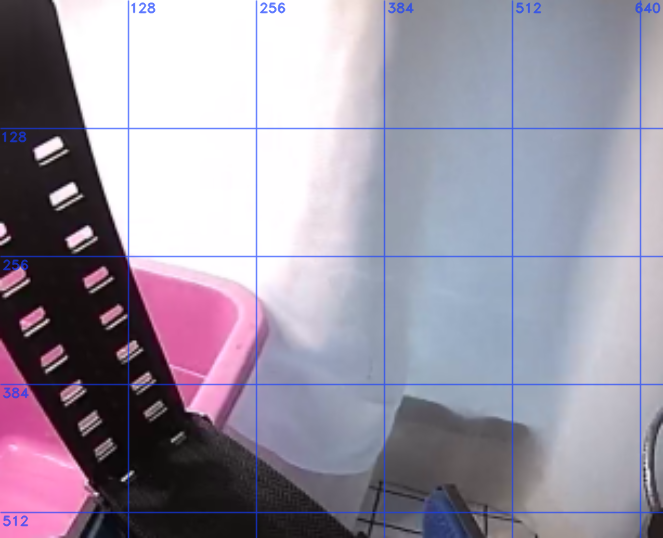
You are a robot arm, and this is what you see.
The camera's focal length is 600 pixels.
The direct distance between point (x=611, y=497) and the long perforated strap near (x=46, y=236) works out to 0.38m.
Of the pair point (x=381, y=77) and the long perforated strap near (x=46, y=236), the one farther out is point (x=381, y=77).
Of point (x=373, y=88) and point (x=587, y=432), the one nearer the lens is point (x=373, y=88).
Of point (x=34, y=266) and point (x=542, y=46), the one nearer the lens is point (x=34, y=266).
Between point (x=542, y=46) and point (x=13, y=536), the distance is 0.48m.
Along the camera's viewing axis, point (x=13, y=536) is 0.35m out.
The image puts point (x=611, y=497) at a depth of 0.34m.
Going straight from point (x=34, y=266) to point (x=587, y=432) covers 0.36m.
